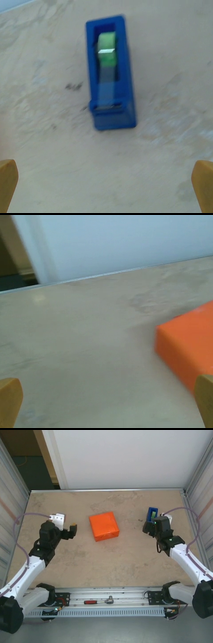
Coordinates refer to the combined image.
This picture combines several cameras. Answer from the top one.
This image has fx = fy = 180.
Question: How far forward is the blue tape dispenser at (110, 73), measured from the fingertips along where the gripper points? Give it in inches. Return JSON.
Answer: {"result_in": 5.6}

